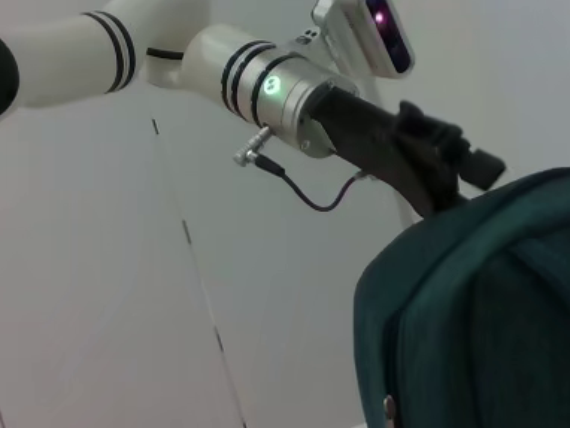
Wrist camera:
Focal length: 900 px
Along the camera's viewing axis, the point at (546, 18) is 0.93 metres out.
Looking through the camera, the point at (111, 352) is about 1.57 metres away.
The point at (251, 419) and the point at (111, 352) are 0.27 metres apart.
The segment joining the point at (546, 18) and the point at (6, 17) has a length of 0.95 metres.
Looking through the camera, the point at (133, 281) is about 1.56 metres away.
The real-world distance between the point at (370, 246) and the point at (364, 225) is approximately 0.04 metres.
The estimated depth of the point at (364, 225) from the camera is 1.57 metres.
